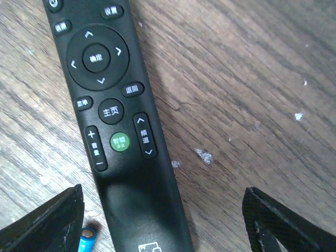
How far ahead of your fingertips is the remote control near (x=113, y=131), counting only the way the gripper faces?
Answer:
0.012 metres
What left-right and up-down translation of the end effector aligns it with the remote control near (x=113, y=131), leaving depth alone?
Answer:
Left by 0.027 metres and up by 0.029 metres
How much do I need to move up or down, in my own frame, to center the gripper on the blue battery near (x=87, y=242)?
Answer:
Down by 0.031 metres
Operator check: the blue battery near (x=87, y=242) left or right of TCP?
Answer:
Left
